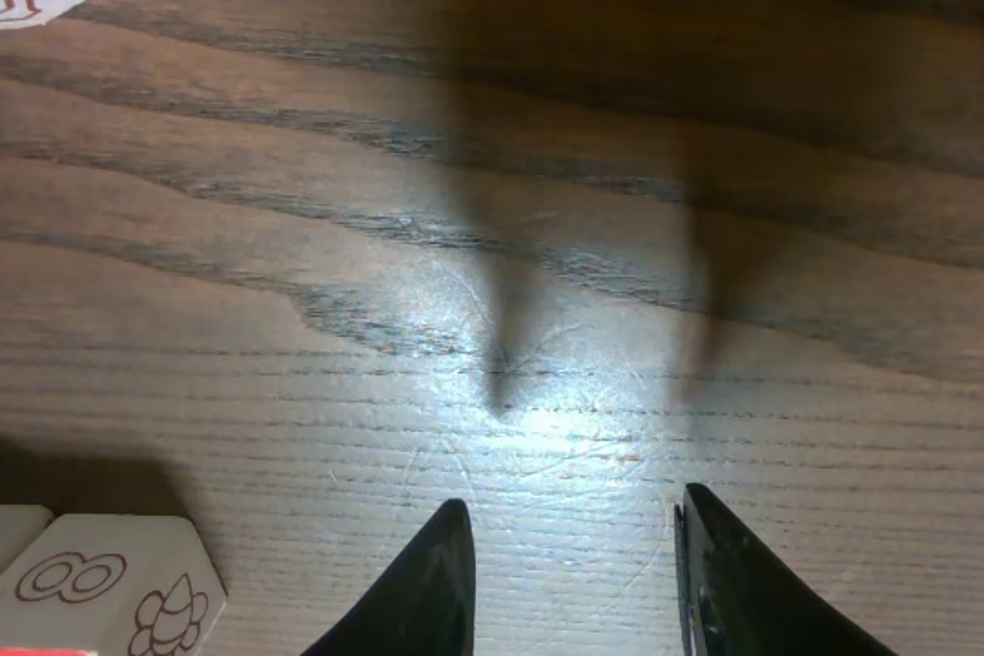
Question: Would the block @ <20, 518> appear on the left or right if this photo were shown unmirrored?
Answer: Left.

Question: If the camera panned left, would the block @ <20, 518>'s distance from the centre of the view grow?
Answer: No.

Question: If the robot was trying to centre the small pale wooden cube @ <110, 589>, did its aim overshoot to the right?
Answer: Yes.

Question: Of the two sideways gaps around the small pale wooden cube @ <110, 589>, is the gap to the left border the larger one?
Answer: No.

